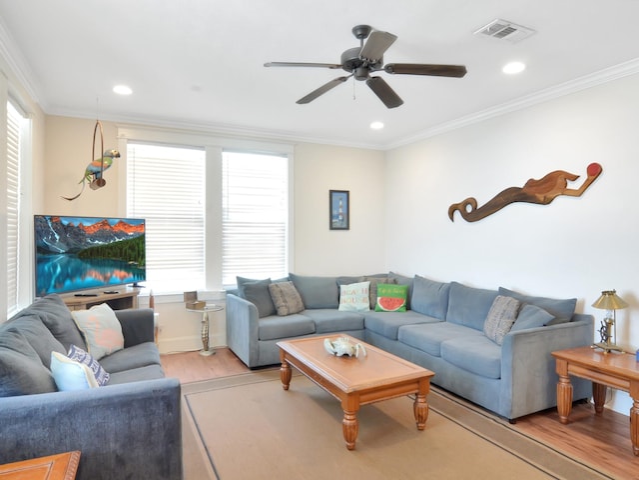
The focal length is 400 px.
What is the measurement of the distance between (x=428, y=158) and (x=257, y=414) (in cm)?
367

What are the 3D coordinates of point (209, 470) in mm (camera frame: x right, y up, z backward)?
(-654, -1365, -2363)

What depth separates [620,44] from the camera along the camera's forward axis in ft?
9.01

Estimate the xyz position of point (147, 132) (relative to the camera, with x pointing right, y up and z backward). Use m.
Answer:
(-1.96, 1.22, -4.53)

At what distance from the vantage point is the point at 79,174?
4.22 m

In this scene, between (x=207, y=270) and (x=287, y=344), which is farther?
(x=207, y=270)

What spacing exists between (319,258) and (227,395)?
246 cm

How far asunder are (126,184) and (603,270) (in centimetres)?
474

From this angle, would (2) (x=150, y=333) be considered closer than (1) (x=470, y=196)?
Yes

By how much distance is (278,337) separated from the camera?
4.20 metres

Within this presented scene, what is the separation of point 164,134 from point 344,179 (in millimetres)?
2430

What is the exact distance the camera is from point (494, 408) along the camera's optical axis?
10.0 feet

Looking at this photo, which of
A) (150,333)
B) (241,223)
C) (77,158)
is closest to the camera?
(150,333)

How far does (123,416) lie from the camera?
1.74 metres

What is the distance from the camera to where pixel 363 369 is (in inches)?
114

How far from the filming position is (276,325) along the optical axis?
4211 mm

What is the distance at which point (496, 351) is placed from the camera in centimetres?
320

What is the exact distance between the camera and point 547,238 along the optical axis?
367 cm

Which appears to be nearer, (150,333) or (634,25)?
(634,25)

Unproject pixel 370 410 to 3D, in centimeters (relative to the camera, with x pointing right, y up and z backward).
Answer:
(41, -136, -319)

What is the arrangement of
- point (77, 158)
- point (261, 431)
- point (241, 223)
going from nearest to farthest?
point (261, 431) → point (77, 158) → point (241, 223)

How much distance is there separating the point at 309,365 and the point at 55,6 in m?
2.82

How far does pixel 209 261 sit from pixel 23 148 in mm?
2141
